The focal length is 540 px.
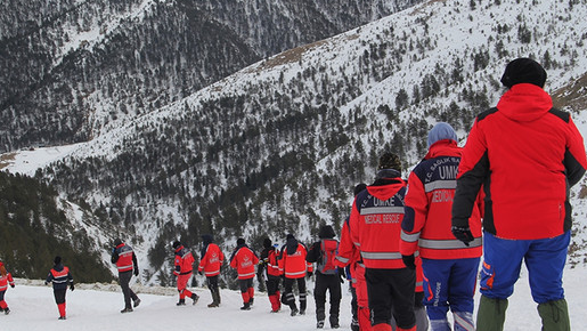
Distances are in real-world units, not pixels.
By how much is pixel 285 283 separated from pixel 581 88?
115ft

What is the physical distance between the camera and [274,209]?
77.8m

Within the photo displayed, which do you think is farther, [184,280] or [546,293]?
[184,280]

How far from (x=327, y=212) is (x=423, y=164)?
60016 millimetres

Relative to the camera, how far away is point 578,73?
58.9 meters

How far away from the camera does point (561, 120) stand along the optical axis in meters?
3.84

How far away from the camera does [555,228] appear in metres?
3.69

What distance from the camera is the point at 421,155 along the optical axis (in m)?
68.6

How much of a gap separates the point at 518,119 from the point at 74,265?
1780 inches

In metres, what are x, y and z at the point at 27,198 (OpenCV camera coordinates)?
(-27.89, 3.42, 55.87)

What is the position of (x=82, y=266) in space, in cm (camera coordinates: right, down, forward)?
(-1759, 842, 4466)

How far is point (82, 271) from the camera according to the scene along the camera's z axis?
43.7 metres

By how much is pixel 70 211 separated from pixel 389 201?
62177 mm

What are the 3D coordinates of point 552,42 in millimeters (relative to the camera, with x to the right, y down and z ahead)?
(35447, -16818, 75152)

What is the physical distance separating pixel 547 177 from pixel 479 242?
1067 mm

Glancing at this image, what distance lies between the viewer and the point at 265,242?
13.9 metres

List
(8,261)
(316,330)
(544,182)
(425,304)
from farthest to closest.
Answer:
(8,261) → (316,330) → (425,304) → (544,182)

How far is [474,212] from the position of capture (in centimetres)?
459

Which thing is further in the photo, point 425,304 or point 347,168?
point 347,168

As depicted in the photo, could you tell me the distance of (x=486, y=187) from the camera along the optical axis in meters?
3.96

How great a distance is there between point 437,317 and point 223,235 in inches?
2990

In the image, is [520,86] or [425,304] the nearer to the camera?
[520,86]

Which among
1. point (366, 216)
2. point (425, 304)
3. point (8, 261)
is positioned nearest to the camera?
point (425, 304)
